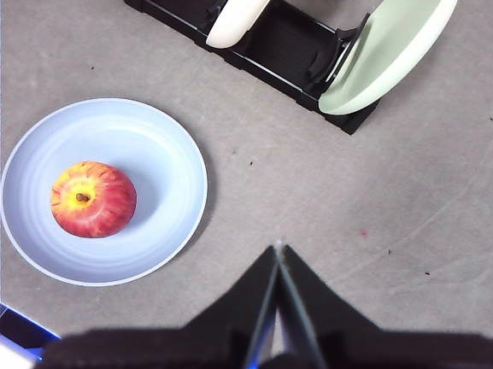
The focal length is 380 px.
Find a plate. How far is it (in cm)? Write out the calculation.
Location: (124, 134)
Edge pixels: (103, 98), (103, 285)
Apparent size = 285 - 98 = 187 px
Actual size ≈ 20.7 cm
Distance = focal length * actual size / apparent size = 380 * 20.7 / 187 = 42.1 cm
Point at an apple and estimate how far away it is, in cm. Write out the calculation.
Location: (94, 196)
Edge pixels: (86, 237), (100, 163)
Apparent size = sqrt((100 - 86)^2 + (237 - 163)^2) = 75 px
Actual size ≈ 7.0 cm
Distance = focal length * actual size / apparent size = 380 * 7.0 / 75 = 35.5 cm
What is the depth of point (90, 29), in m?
0.472
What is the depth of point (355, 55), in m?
0.468
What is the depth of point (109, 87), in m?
0.456
